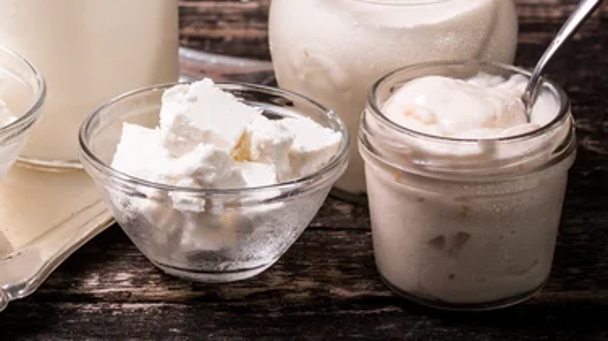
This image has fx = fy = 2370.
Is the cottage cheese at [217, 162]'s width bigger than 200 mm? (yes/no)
no
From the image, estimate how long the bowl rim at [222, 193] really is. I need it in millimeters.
approx. 120 mm
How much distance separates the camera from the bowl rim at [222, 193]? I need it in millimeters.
approx. 1031 mm
